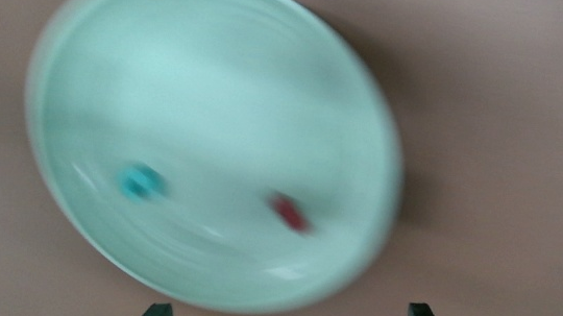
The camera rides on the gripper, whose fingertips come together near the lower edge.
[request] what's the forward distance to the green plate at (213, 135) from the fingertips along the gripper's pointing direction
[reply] 7.6 centimeters.
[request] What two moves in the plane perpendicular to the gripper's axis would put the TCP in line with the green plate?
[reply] 5.0 centimeters left, 7.0 centimeters up.
